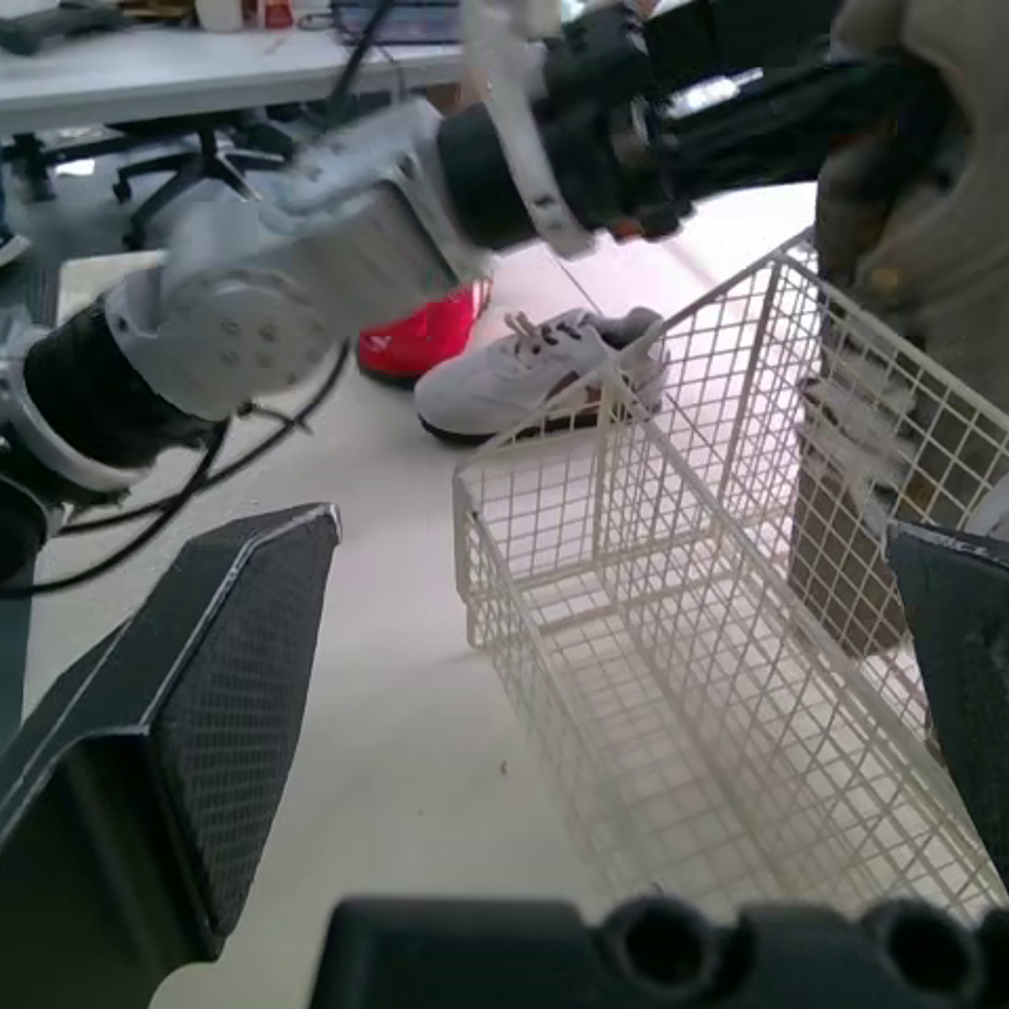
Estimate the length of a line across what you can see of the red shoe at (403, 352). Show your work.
Actual size ≈ 8.7 cm
Edges: (363, 370), (477, 321)
Size in the image = sqrt((477 - 363)^2 + (370 - 321)^2) = 124 px
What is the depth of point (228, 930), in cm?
7.0
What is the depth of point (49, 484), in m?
0.276
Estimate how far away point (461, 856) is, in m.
0.319
